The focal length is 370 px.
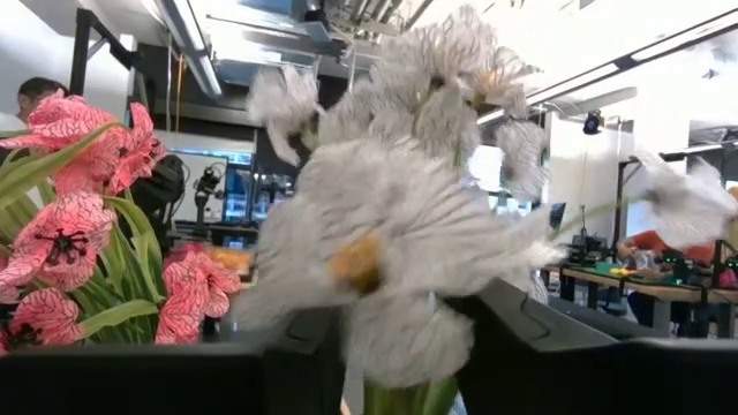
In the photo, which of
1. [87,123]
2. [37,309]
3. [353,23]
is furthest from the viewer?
[353,23]

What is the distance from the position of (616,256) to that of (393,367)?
3.921m

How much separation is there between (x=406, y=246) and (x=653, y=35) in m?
3.016

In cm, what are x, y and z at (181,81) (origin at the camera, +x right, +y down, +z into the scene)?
(-210.7, -139.5, 423.3)

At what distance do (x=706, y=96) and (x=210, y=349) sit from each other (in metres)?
5.420

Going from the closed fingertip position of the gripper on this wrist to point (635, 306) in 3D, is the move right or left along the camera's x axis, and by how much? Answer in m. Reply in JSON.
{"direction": "right", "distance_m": 1.974}

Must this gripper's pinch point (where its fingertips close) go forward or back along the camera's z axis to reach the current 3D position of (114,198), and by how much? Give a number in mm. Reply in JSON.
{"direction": "forward", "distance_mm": 40}

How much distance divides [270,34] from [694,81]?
167.24 inches

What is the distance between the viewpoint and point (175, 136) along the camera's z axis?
173.91 inches

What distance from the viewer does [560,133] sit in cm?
498.7

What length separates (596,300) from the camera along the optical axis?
3255 mm

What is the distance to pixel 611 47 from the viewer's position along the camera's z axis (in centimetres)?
256.5

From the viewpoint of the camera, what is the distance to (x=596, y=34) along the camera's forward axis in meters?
2.704

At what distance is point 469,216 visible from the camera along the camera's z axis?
8.3 centimetres

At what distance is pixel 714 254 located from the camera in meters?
2.674

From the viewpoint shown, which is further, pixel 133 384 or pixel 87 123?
pixel 87 123

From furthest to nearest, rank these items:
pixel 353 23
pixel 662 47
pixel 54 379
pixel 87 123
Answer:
pixel 353 23
pixel 662 47
pixel 87 123
pixel 54 379

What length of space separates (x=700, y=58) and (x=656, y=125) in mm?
839

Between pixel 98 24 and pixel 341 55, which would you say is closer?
pixel 98 24

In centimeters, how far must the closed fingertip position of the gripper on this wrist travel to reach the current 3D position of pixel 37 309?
11.1

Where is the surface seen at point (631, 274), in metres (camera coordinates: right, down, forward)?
(1.932, 0.520, 2.699)

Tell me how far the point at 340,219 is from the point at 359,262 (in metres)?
0.011

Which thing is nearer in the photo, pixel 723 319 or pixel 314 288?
pixel 314 288

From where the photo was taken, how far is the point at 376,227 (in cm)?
8.0

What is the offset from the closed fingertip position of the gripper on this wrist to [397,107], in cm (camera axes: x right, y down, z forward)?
(-0.1, -4.7, 0.2)

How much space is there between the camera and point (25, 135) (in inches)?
5.31

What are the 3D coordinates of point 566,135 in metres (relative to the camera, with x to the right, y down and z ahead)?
(2.653, -0.905, 4.925)
